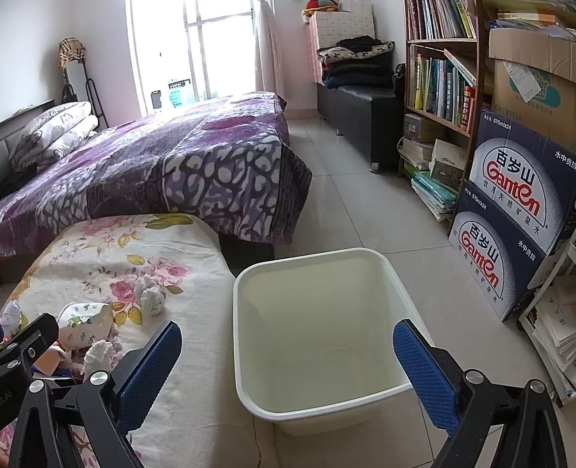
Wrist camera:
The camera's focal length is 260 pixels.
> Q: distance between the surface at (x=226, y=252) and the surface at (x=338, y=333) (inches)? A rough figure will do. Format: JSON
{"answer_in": 16}
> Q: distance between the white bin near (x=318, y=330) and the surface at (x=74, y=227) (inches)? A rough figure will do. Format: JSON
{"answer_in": 28}
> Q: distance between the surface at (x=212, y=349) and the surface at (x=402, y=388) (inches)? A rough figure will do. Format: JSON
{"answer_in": 8}
